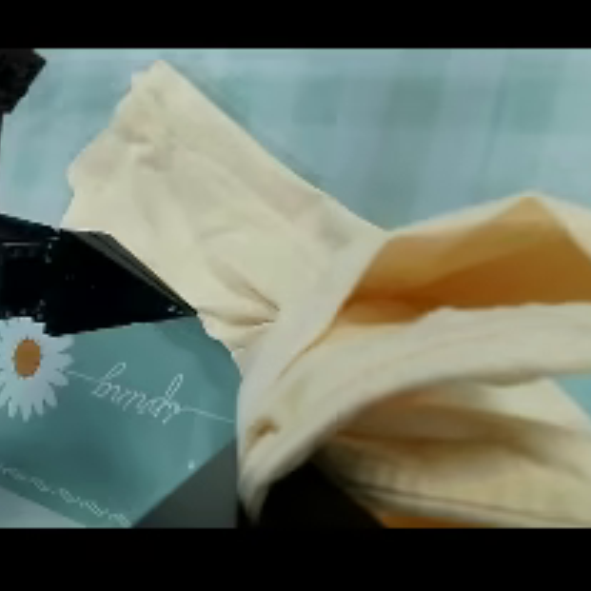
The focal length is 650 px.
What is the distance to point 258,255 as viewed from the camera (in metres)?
0.516

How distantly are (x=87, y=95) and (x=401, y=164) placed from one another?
330mm

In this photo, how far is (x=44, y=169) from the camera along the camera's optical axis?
2.135 feet

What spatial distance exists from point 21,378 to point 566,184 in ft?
1.665

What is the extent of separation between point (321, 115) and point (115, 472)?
35.0 cm

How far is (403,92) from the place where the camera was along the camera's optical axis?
1.628ft

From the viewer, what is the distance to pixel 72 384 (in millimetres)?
600

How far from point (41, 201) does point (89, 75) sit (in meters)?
0.132

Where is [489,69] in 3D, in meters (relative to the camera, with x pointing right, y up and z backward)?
(0.133, 0.155, -0.471)

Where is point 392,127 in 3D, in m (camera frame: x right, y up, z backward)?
(0.071, 0.125, -0.497)

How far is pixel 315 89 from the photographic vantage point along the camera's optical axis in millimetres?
529

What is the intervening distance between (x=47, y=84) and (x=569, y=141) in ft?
1.622

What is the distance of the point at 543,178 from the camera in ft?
1.467

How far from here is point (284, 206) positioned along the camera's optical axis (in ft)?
1.705

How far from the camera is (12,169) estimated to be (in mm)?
671

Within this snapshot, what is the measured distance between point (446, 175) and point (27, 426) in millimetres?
446

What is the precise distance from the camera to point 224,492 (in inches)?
5.81

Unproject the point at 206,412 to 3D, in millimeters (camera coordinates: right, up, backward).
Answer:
(-73, -97, -534)
